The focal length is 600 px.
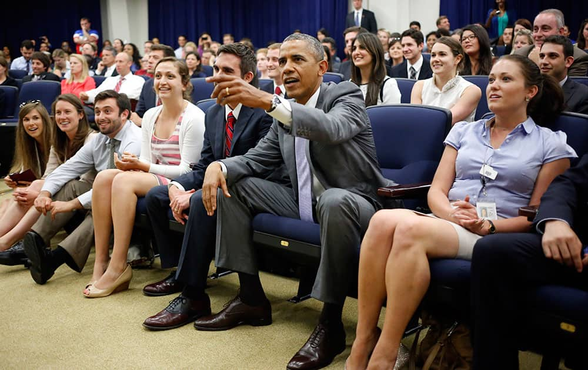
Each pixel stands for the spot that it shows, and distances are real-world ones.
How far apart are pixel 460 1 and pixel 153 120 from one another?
22.0 feet

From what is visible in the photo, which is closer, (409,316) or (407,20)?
(409,316)

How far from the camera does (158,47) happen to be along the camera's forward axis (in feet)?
16.5

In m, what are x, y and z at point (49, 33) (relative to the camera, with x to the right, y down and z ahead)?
(-5.33, -3.31, 13.04)

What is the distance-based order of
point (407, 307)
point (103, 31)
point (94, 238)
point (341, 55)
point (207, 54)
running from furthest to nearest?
point (103, 31) → point (341, 55) → point (207, 54) → point (94, 238) → point (407, 307)

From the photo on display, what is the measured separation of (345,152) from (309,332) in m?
0.73

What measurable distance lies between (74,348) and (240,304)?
2.11 feet

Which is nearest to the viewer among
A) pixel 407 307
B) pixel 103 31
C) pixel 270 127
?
pixel 407 307

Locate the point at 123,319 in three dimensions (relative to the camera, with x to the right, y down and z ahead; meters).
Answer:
(-0.72, 0.57, 2.53)

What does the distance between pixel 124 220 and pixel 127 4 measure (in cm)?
1097

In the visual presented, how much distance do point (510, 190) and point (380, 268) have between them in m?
0.54

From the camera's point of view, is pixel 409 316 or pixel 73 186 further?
pixel 73 186

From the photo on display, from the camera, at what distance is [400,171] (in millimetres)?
2475

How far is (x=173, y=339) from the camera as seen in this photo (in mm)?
2316

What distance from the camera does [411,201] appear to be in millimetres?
2459

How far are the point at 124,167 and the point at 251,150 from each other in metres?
0.80

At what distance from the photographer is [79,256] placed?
3074 mm

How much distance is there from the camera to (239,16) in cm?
1201

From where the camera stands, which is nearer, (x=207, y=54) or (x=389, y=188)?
(x=389, y=188)

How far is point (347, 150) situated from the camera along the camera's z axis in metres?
2.23

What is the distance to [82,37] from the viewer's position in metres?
11.7

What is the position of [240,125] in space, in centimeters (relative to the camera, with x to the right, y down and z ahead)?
(-24, -27, 274)

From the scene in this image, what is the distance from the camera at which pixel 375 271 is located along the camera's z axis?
186cm
